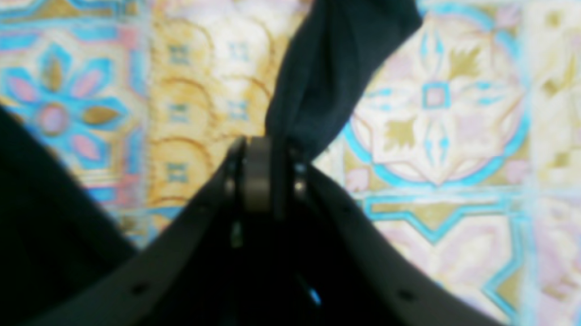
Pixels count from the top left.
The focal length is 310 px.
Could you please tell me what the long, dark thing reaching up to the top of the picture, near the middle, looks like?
A strip of dark cloth
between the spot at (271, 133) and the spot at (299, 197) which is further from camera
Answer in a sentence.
The spot at (271, 133), it's more distant.
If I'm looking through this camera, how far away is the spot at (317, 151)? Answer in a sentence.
I'd estimate 14.0 centimetres.
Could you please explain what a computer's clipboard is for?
It temporarily holds copied or cut content so that it can be pasted elsewhere.
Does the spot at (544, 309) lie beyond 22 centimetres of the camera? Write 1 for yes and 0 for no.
0
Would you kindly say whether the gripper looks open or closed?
Closed
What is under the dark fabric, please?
A colourful patterned surface
